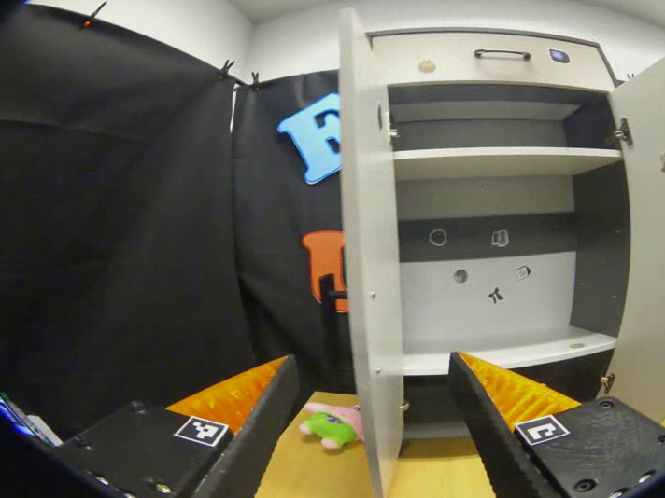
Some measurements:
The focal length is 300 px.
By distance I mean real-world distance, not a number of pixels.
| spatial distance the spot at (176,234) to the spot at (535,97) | 97cm. |
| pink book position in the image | No pink book visible. |
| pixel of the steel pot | No steel pot visible. |
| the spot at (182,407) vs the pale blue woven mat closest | No pale blue woven mat in this image. |
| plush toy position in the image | (332,426) |
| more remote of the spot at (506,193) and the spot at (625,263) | The spot at (506,193). |
